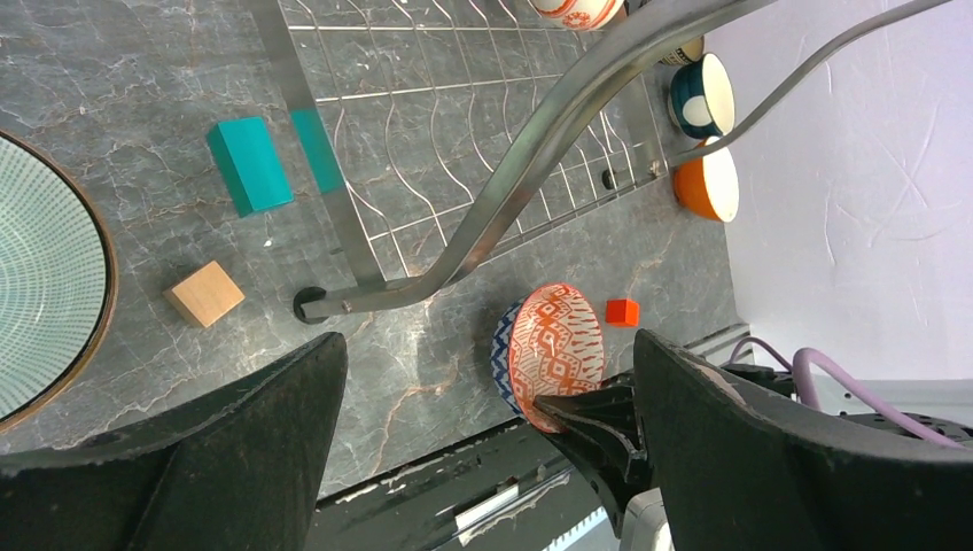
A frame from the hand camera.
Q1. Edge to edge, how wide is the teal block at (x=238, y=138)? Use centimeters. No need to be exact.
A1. 3 cm, roughly.

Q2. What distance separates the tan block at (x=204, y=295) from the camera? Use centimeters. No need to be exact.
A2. The camera is 25 cm from the tan block at (x=204, y=295).

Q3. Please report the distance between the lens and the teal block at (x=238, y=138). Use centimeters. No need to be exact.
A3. It's about 27 cm away.

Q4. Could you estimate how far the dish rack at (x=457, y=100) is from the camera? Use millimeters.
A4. 418 mm or so.

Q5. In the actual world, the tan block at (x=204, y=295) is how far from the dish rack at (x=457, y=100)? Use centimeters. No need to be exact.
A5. Straight line: 26 cm.

